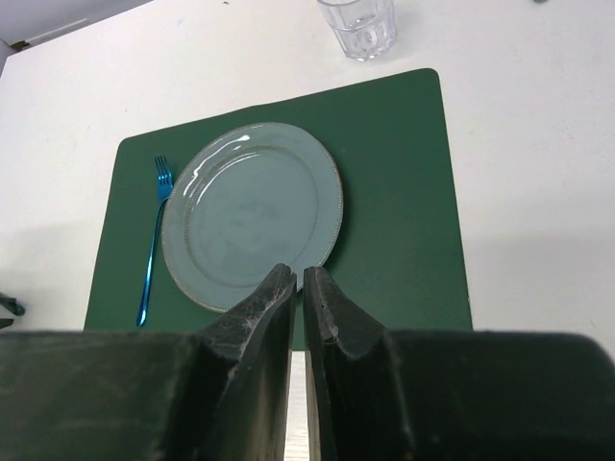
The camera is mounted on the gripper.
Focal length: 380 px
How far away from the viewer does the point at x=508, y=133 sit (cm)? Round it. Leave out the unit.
36
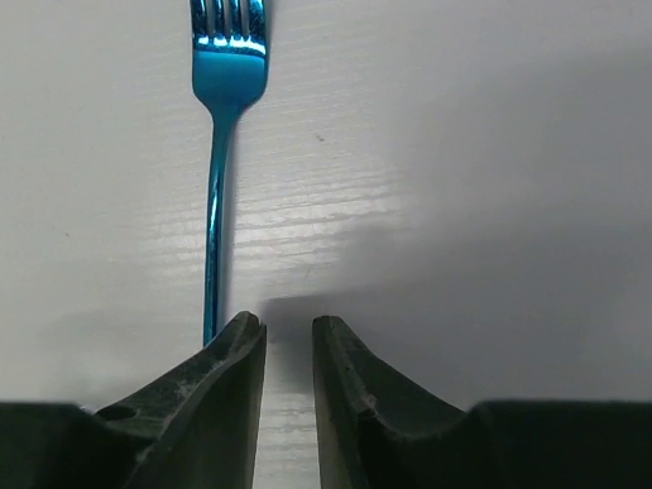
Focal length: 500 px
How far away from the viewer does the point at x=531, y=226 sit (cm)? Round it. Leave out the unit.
14
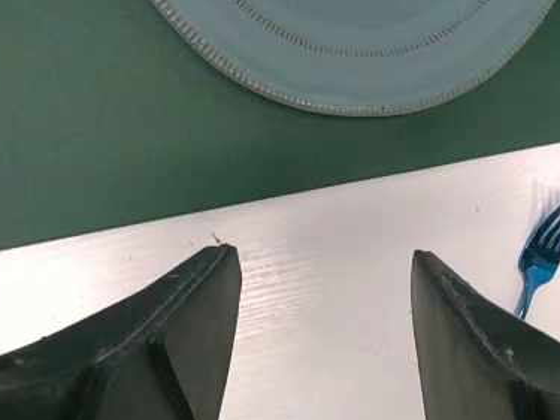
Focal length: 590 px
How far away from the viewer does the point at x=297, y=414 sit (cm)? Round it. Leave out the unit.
30
